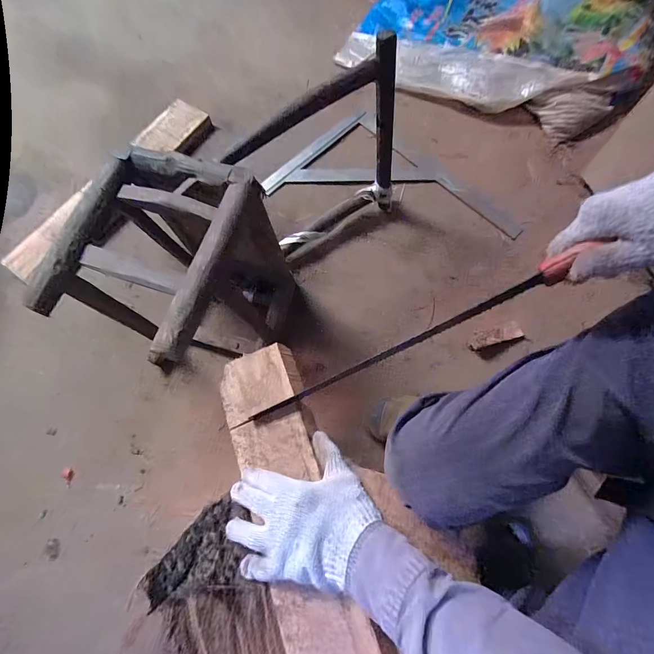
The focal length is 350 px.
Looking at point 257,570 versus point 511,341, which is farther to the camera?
point 511,341

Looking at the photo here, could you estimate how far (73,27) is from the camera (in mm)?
1241

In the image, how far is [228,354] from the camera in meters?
0.819

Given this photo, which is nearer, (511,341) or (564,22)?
(511,341)

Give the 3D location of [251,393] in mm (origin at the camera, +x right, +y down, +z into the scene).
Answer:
(-99, 88, 456)

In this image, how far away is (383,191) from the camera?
2.928ft

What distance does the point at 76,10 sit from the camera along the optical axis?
1.221 metres

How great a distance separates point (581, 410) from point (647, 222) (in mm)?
169

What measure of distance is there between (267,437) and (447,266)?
0.670 meters

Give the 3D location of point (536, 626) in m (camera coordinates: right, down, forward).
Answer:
(0.156, 0.224, 0.258)

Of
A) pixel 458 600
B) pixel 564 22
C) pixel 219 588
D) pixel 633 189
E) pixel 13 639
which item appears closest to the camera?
pixel 458 600

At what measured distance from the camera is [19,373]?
2.886 feet

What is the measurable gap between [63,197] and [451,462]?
1.207 meters

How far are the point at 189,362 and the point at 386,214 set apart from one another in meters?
0.622

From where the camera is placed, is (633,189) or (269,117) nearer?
(633,189)

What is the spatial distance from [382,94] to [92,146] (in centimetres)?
110.2

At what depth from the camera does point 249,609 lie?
384 millimetres

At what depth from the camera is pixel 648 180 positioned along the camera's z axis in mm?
302

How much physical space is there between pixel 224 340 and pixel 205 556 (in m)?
0.477

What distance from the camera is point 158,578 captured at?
14.02 inches

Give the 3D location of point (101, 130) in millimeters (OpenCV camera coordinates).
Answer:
(-783, -681, 1198)

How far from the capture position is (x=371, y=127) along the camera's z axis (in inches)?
42.53

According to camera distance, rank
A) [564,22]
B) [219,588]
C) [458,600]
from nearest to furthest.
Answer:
[458,600], [219,588], [564,22]
